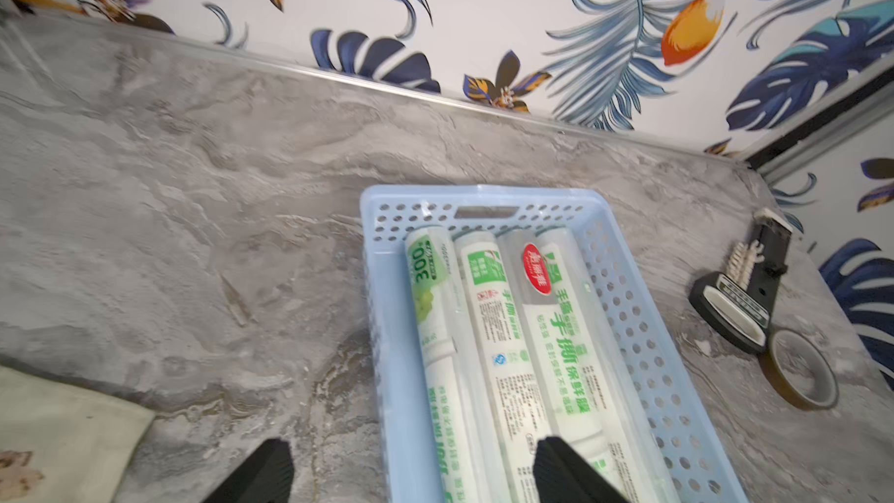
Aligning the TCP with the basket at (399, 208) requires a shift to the left.
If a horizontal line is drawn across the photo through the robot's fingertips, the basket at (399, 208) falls above it.
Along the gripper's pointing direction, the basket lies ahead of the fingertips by 22.6 cm.
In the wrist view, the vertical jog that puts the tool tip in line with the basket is 0.3 cm up.
